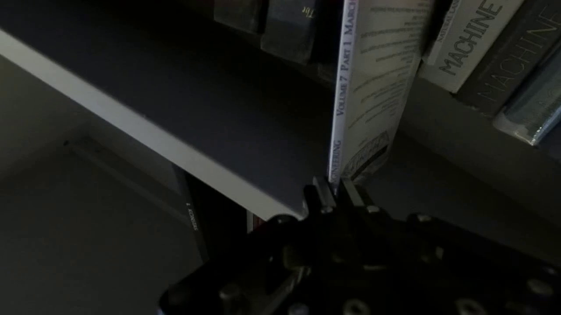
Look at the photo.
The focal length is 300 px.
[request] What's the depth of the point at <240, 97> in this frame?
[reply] Around 31.8 centimeters
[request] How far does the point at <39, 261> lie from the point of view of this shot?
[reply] Around 56.1 centimeters
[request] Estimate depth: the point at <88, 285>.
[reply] Around 55.6 centimeters
